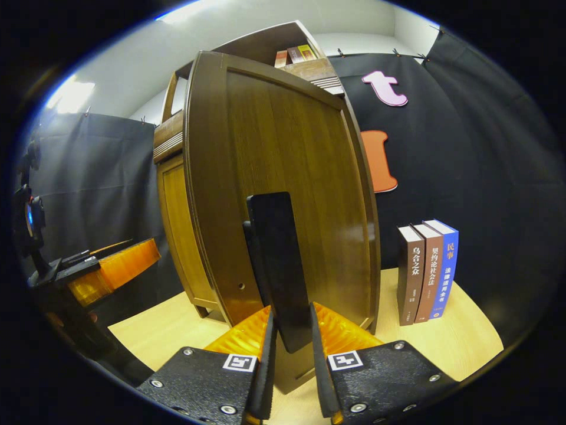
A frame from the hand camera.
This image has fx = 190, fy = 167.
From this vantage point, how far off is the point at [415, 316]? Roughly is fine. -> That's 31 centimetres.
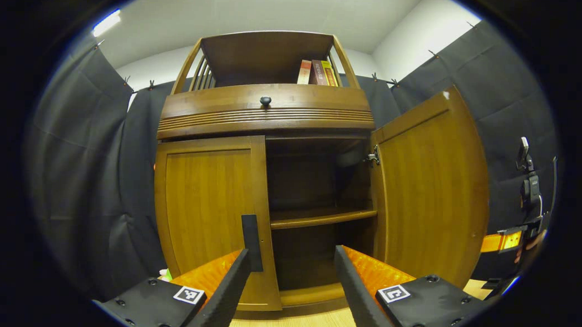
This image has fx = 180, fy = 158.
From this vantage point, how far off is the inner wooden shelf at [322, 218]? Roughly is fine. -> That's 41 centimetres.
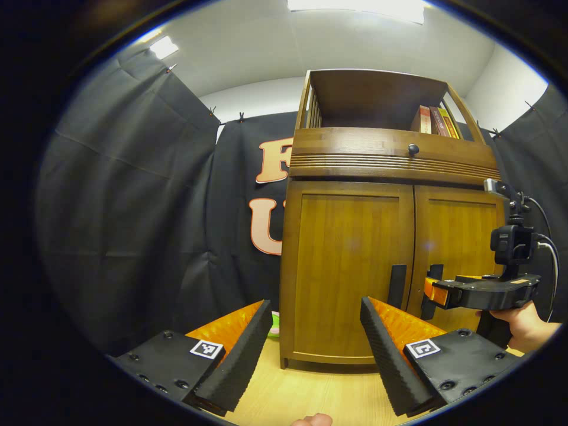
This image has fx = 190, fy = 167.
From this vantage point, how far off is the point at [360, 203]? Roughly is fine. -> That's 38 centimetres.
